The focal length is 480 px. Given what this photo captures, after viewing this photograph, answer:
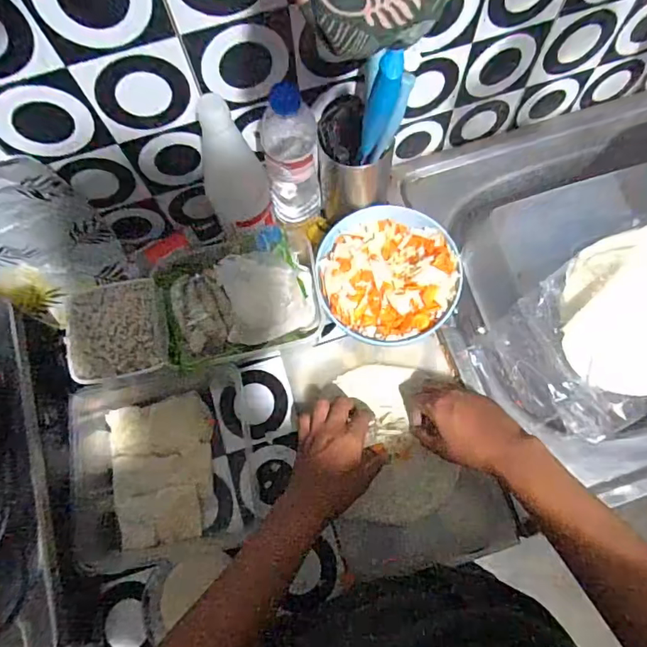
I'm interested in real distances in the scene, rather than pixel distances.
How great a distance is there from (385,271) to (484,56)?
273 millimetres

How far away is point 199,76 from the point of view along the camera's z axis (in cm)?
46.6

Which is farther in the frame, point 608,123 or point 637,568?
point 608,123

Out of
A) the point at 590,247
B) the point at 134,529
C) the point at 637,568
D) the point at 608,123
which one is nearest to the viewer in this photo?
the point at 637,568

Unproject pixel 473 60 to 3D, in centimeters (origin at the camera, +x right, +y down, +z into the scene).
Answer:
(17.5, -30.5, 56.1)

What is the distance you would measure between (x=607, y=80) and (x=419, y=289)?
43.4cm

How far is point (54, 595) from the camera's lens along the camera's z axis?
455 millimetres

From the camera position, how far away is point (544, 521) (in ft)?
1.354

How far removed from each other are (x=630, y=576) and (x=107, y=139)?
1.990 feet

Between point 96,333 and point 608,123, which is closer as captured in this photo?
point 96,333

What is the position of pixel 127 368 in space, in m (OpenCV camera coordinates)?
(-0.236, 0.054, 0.581)

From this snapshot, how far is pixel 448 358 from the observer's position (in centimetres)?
61.5

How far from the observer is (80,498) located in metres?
0.536

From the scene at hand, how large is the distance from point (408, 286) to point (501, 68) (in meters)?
0.291

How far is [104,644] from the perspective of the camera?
1.721 ft

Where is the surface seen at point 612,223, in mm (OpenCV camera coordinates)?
(380, -131, 634)

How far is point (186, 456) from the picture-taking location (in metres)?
0.582

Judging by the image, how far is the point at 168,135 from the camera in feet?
1.725

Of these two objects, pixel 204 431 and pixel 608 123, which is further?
pixel 608 123

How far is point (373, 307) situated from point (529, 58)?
1.166ft

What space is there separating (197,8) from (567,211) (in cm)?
50.6

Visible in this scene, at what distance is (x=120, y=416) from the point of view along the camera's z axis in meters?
0.606

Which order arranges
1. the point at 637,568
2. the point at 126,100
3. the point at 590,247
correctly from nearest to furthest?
1. the point at 637,568
2. the point at 126,100
3. the point at 590,247
